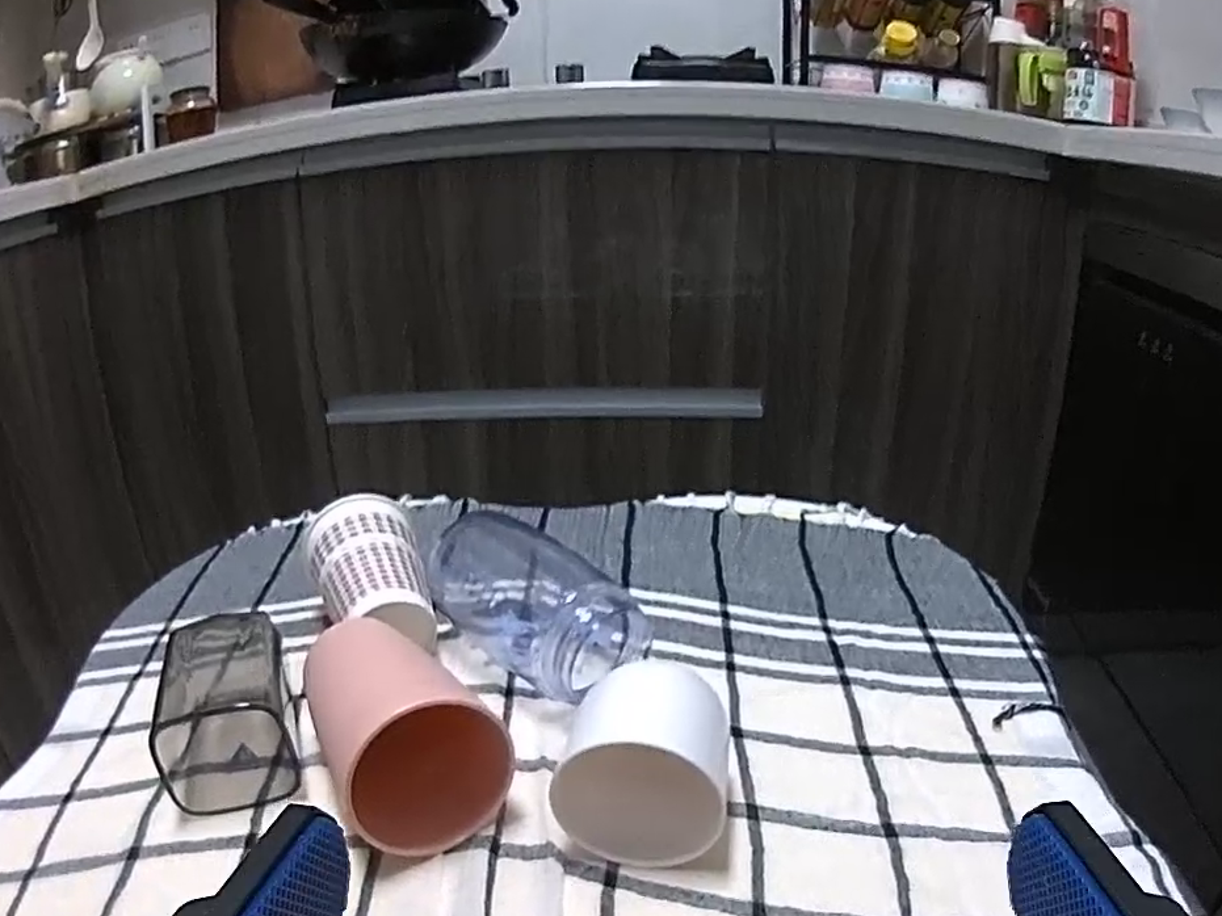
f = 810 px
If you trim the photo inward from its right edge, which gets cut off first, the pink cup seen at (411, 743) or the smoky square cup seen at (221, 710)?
the pink cup

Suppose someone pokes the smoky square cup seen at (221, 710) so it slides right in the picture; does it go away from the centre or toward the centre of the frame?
toward the centre

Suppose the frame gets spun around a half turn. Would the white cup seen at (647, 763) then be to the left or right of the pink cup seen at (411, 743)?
left

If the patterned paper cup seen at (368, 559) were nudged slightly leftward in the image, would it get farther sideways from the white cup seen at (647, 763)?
yes

